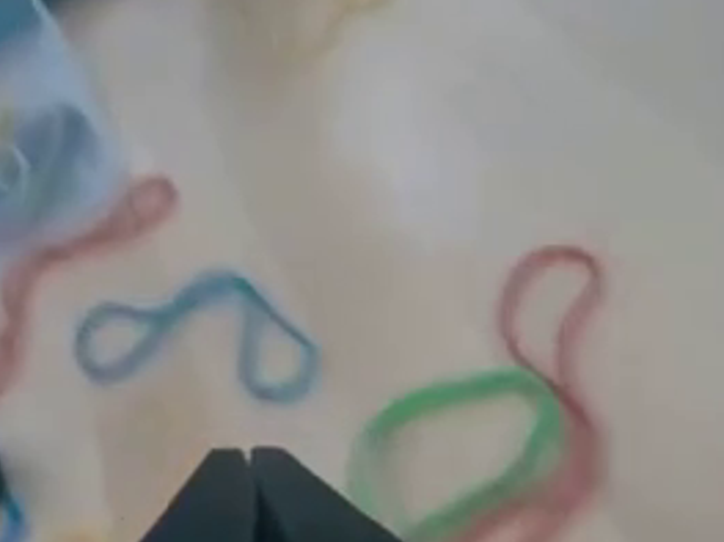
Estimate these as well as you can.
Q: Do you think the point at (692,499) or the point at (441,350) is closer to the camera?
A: point at (692,499)
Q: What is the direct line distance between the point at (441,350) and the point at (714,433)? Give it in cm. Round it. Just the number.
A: 8
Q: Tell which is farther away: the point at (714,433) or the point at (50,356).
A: point at (50,356)
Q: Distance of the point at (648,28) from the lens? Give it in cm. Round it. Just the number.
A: 37
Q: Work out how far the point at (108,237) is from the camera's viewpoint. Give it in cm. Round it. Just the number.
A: 42
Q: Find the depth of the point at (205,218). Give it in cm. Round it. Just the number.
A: 40
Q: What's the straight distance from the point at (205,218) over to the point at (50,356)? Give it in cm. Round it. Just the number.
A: 9
